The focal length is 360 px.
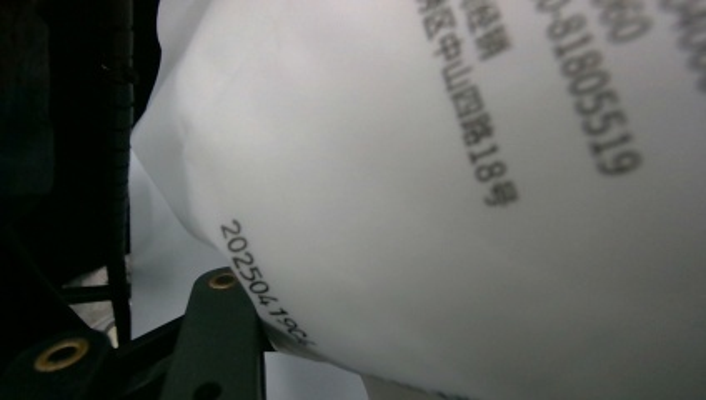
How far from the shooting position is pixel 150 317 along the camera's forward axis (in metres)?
0.198

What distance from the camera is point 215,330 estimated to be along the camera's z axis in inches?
2.77

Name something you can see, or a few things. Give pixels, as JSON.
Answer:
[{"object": "bag", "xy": [458, 207]}]

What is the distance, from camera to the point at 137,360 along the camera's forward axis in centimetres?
7.3

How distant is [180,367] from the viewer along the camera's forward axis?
2.42 inches

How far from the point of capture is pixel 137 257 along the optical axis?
238mm

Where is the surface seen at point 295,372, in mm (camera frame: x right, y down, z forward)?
(-23, 69, 144)

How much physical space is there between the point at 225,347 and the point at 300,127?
0.140 feet

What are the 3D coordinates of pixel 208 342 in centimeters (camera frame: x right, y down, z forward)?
(-2.7, 2.7, 6.7)

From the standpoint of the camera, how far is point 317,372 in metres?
0.141

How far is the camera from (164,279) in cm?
21.3

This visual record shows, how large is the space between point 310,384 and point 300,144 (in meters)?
0.114

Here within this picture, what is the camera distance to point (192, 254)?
217mm
